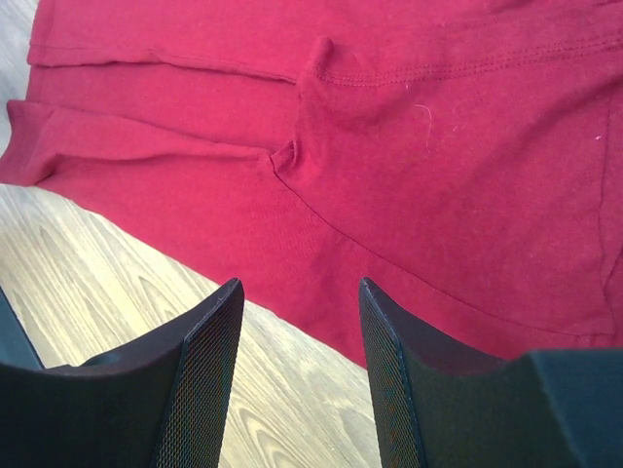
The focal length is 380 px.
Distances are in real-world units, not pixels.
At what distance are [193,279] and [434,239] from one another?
8.04 inches

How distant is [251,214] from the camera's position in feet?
0.970

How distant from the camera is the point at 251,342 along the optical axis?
30.0 cm

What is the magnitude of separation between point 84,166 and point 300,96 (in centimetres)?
25.6

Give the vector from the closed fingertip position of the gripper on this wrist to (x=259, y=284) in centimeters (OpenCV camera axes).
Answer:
(-3.6, 1.7, 14.3)

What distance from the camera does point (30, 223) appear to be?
44.3cm

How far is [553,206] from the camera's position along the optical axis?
204 mm

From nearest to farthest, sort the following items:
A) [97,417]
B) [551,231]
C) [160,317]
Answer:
1. [97,417]
2. [551,231]
3. [160,317]

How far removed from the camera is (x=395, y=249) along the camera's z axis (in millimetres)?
243

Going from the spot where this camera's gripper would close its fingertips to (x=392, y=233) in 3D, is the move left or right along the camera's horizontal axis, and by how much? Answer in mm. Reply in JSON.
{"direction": "right", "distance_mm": 56}

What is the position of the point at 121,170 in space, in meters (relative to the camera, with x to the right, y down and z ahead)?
(-0.186, -0.063, 0.365)

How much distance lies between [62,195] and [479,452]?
0.461m

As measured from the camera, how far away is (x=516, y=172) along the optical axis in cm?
21.2

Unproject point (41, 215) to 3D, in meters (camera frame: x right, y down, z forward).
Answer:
(-0.313, -0.023, 0.434)

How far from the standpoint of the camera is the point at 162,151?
0.322 m

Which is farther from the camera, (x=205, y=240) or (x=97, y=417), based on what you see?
(x=205, y=240)

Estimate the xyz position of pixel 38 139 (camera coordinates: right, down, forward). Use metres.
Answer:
(-0.306, -0.107, 0.419)

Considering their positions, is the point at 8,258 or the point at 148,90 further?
the point at 8,258

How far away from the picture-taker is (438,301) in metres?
0.231

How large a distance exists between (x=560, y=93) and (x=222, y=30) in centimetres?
25.4

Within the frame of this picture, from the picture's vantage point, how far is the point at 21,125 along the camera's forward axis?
0.441m

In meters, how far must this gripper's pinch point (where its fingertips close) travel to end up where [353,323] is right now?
0.117

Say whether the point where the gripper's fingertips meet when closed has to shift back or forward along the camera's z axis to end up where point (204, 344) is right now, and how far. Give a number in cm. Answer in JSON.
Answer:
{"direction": "back", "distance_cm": 5.0}

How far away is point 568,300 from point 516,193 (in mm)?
63

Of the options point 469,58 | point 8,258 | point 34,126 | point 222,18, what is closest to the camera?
point 469,58

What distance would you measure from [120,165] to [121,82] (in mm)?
82

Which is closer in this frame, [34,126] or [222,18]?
[222,18]
